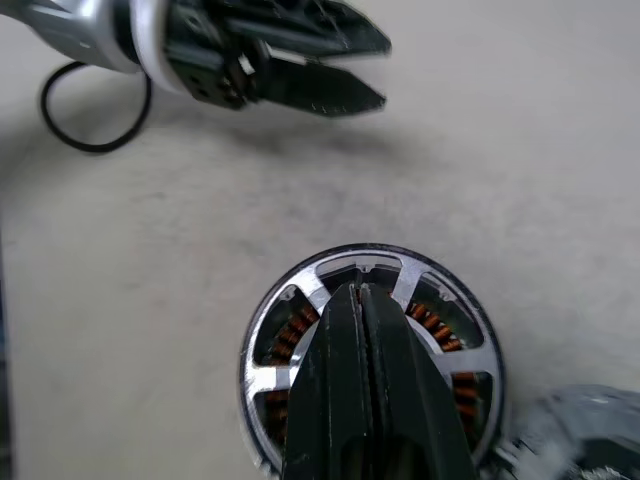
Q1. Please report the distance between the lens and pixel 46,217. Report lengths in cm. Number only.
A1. 19.8

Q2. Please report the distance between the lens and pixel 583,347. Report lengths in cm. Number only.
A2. 14.3

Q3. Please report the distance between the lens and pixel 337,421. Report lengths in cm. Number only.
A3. 6.1

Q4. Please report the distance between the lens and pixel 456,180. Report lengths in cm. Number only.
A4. 19.9

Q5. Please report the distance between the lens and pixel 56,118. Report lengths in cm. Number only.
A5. 24.3

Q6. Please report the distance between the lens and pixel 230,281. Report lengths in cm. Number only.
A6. 17.0

